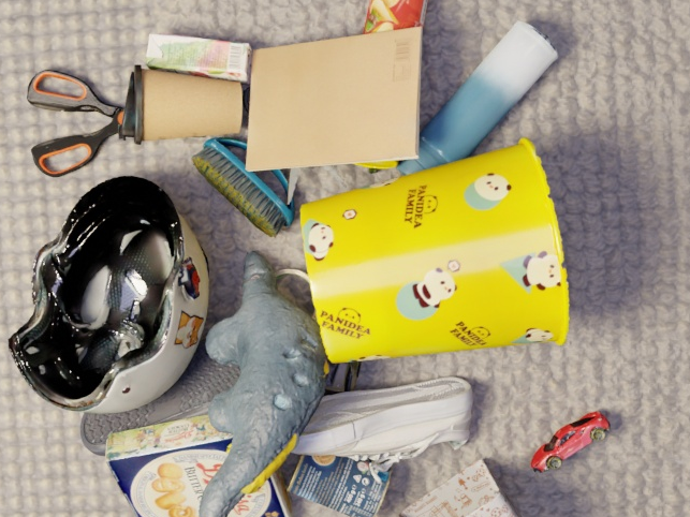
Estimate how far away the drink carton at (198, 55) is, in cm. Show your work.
Opposite edges: (146, 51), (249, 63)
Physical span across the line of sight ≈ 12.5 cm
Span in pixels = √((249 − 146)² + (63 − 51)²) = 104 px
Focal length ≈ 980 px
Depth = focal length × physical span ÷ span in pixels = 980 × 12.5 ÷ 104 = 117.8 cm
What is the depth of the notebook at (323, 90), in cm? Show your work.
Opposite edges: (248, 101), (420, 101)
Physical span across the line of sight ≈ 19.5 cm
Span in pixels = 420 − 248 = 172 px
Depth = focal length × physical span ÷ span in pixels = 980 × 19.5 ÷ 172 = 111.1 cm
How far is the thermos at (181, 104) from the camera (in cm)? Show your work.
Opposite edges: (124, 104), (242, 122)
Physical span across the line of sight ≈ 14.2 cm
Span in pixels = √((242 − 124)² + (122 − 104)²) = 119 px
Depth = focal length × physical span ÷ span in pixels = 980 × 14.2 ÷ 119 = 116.9 cm
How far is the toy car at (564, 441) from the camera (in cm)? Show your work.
Opposite edges: (531, 467), (606, 417)
Physical span across the line of sight ≈ 10.8 cm
Span in pixels = √((606 − 531)² + (467 − 417)²) = 90 px
Depth = focal length × physical span ÷ span in pixels = 980 × 10.8 ÷ 90 = 117.6 cm
